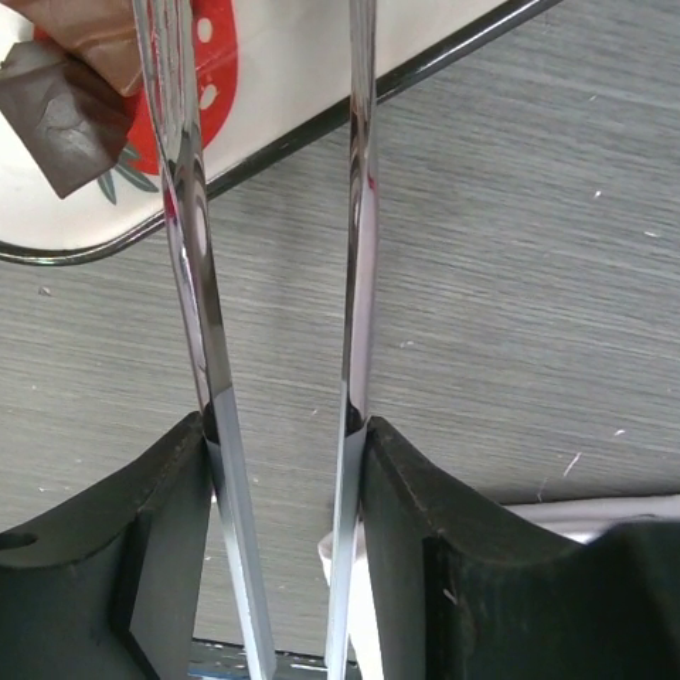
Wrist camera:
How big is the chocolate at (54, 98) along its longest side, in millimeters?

31 millimeters

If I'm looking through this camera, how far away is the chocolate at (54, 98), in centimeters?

12.0 centimeters

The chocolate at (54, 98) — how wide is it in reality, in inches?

0.8 inches

